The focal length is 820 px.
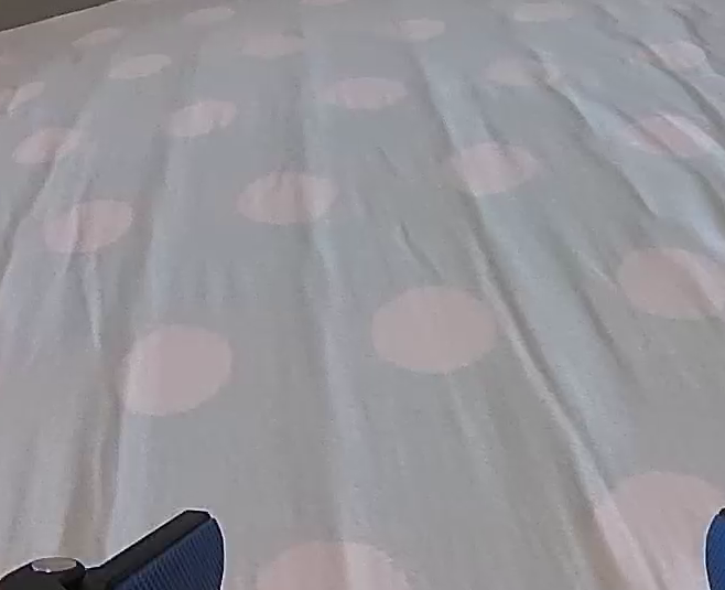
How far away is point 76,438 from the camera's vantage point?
429 millimetres

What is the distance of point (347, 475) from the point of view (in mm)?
387

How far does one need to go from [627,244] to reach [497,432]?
0.180m

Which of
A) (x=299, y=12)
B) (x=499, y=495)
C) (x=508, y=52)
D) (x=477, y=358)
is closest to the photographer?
(x=499, y=495)

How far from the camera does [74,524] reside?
15.05 inches

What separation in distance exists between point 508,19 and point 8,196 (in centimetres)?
54.9

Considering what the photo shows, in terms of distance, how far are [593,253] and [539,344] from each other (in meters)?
0.092

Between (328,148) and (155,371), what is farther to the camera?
(328,148)

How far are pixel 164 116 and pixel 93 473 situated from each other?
42.4 cm

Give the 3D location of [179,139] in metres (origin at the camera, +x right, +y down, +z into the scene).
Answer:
(-0.162, -0.136, 0.700)

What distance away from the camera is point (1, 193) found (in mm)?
669

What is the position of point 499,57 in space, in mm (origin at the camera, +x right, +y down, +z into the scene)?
(129, -231, 766)

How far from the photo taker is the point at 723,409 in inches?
15.16

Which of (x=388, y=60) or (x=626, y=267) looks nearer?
(x=626, y=267)

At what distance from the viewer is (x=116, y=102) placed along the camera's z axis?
0.789m

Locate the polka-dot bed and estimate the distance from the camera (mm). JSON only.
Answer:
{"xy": [355, 207], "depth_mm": 574}

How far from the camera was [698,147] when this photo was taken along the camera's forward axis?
0.590m

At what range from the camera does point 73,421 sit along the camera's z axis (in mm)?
439
